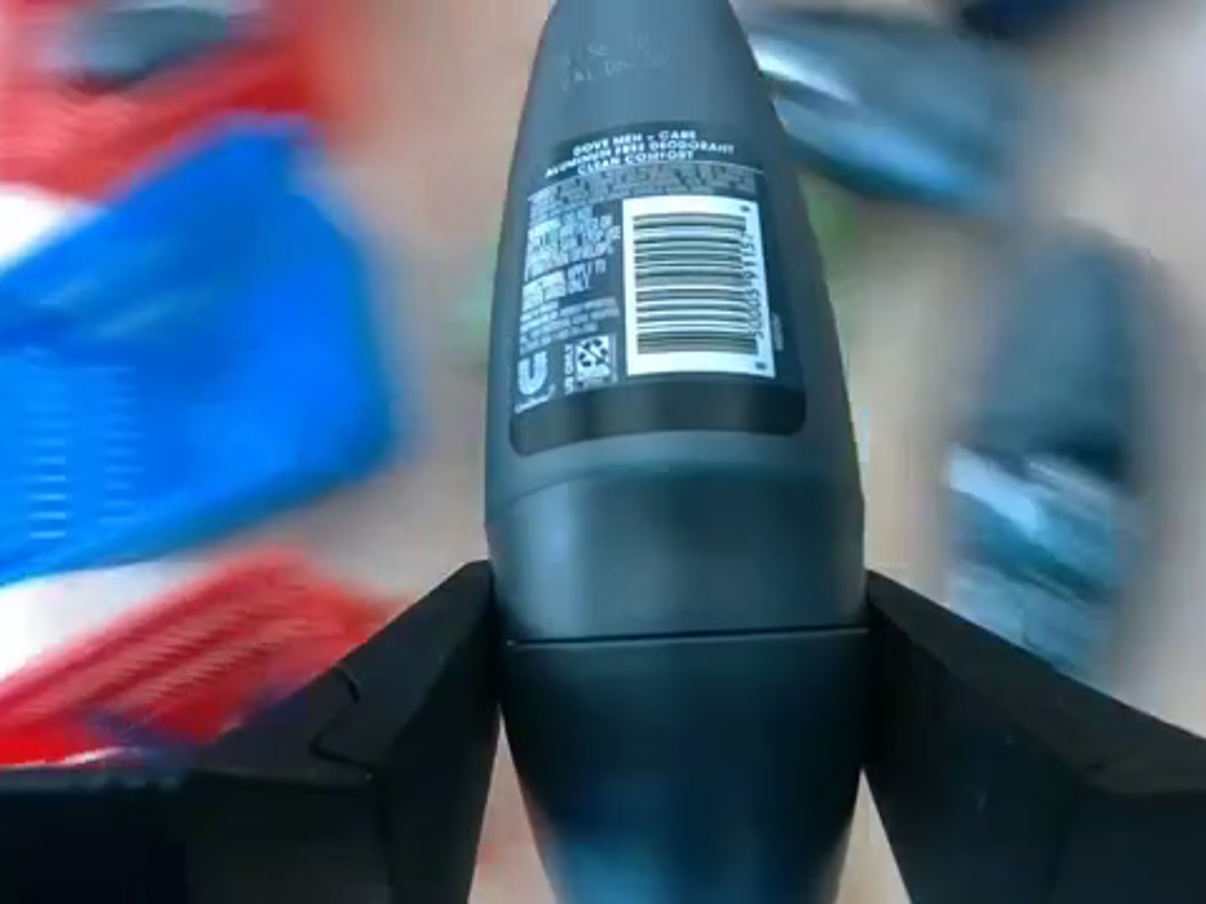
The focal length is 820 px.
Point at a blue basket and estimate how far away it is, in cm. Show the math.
Pixel: (172, 400)
Edges: (84, 225), (212, 539)
Apparent size = sqrt((212 - 84)^2 + (539 - 225)^2) = 339 px
Actual size: about 11.5 cm
Distance from the camera = focal length * actual size / apparent size = 820 * 11.5 / 339 = 27.8 cm
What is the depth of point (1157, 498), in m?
0.190
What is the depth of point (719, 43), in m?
0.098
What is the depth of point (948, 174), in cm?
19.4
